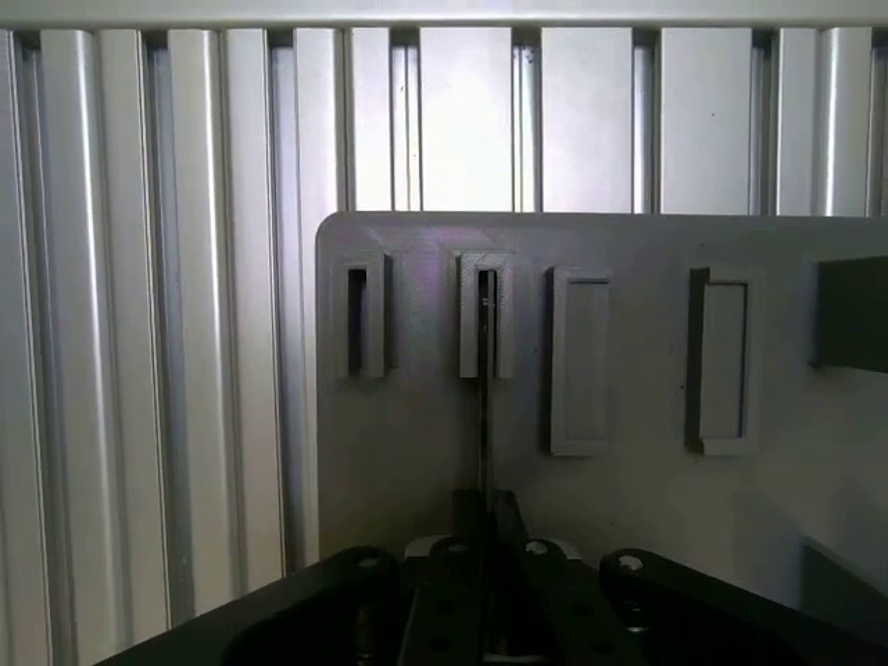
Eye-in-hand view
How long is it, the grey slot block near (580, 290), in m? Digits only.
0.057
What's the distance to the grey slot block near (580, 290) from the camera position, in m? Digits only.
0.167
